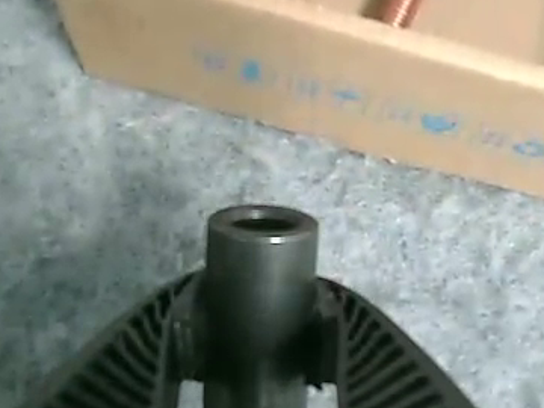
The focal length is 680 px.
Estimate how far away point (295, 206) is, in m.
0.17
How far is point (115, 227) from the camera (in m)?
0.17
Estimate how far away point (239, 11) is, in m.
0.14
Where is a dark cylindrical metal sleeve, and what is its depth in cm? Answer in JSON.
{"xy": [257, 292], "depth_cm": 11.0}
